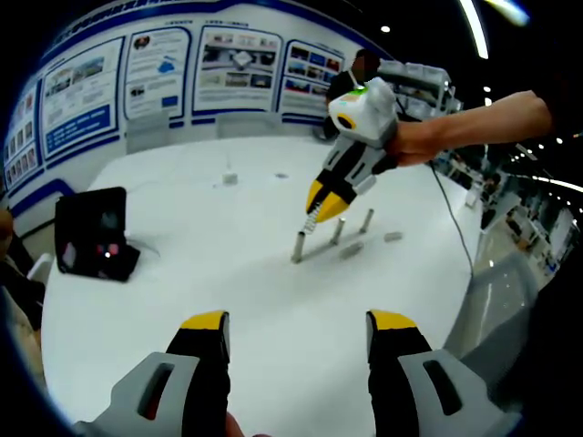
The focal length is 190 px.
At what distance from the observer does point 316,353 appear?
7.62 inches

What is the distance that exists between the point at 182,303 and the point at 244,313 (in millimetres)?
88

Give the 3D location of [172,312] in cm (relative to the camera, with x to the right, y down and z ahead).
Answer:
(-16.2, 11.9, 20.0)

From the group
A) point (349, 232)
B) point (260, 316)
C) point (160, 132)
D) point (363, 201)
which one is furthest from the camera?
point (160, 132)

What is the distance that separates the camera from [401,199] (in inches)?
24.11

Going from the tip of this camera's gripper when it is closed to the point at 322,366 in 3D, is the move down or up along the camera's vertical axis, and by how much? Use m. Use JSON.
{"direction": "down", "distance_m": 0.110}

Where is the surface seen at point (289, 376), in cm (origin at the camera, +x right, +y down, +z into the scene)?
(-0.6, 17.2, 16.6)

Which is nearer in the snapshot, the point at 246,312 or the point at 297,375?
the point at 297,375

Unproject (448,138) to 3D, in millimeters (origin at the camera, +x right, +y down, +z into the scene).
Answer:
(222, -121, 193)

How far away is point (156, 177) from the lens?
0.487 m

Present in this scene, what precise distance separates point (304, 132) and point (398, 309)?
2.648 m

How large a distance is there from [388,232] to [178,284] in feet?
1.464

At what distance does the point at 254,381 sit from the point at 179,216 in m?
0.344

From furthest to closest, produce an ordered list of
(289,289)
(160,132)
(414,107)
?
1. (414,107)
2. (160,132)
3. (289,289)

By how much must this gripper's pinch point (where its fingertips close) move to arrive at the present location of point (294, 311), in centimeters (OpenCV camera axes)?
(-0.3, 6.1, 12.5)

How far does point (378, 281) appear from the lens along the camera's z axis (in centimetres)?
30.0

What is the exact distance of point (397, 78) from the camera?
6.114ft

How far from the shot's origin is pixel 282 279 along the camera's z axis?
283mm

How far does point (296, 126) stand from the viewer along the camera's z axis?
7.791 feet

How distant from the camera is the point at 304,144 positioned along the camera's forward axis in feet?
3.391

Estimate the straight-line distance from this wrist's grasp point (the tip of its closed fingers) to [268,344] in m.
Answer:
0.124

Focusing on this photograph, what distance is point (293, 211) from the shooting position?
17.22 inches

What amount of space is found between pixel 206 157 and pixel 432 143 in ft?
2.343

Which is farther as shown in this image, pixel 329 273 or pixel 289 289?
pixel 329 273

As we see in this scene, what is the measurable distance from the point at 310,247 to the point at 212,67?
210.8cm

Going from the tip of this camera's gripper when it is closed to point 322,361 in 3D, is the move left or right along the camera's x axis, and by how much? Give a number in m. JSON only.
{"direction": "right", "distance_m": 0.029}

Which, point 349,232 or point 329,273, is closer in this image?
point 329,273
